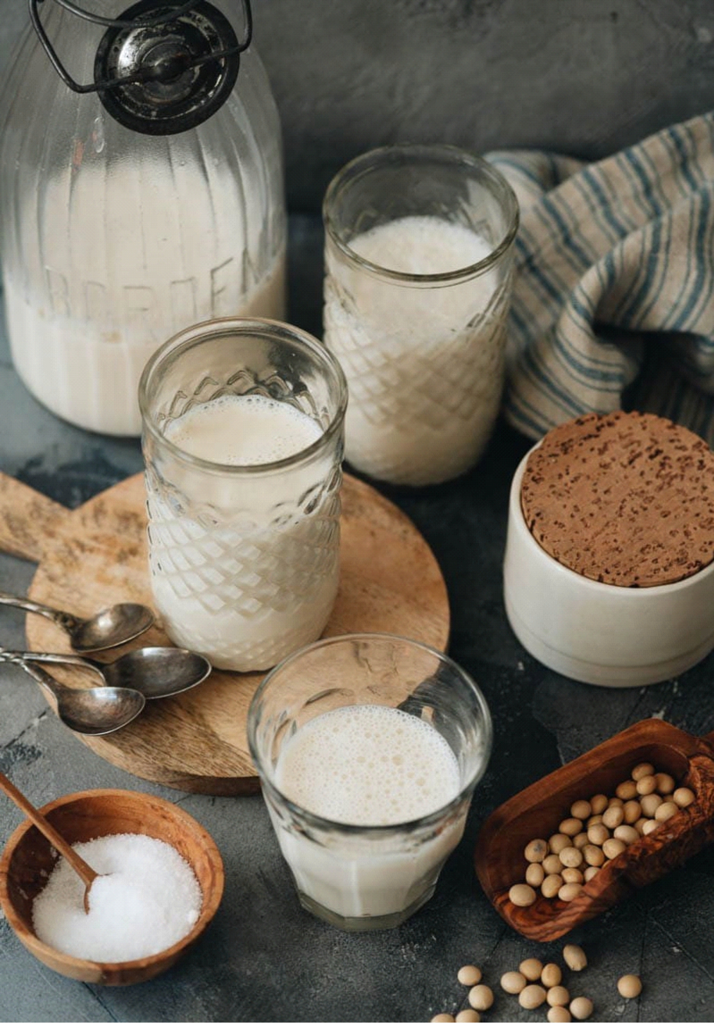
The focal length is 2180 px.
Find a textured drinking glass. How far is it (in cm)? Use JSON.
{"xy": [243, 512], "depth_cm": 81.7}
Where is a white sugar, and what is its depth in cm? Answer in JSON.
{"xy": [119, 900], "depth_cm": 81.5}
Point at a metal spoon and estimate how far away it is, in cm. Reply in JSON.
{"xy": [135, 669], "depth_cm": 87.4}
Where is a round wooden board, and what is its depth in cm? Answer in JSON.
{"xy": [224, 699], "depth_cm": 87.5}
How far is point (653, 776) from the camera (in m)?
0.855
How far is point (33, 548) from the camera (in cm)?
92.8
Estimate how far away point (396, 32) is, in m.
0.986
